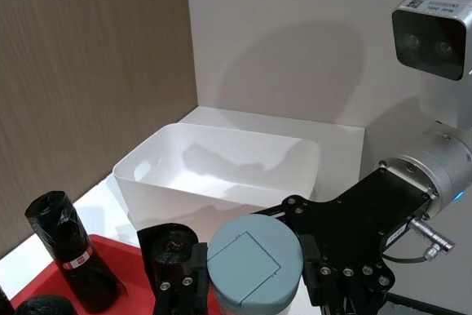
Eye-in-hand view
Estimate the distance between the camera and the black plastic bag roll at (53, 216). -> 330 mm
